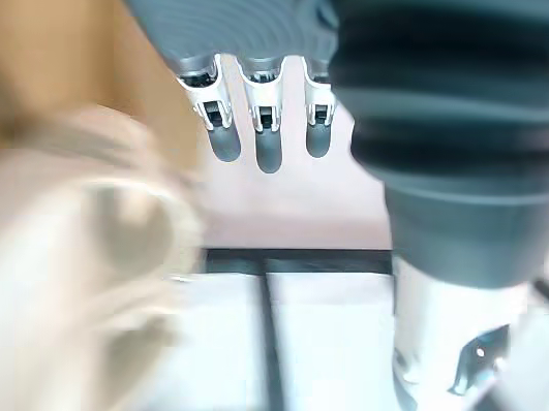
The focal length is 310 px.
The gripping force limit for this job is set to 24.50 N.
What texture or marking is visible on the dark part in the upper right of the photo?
It has horizontal ridges or folds running across it.
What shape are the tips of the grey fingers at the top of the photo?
Rounded
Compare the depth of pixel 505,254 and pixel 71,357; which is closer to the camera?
Pixel 505,254.
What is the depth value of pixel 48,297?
12.2 centimetres.
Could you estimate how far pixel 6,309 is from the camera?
10.7 centimetres.
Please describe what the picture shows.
The picture shows a robotic hand with grey-tipped fingers above a pale surface with black strips, beside a blurred cream-coloured object with round openings on the left.
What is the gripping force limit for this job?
24.50 N
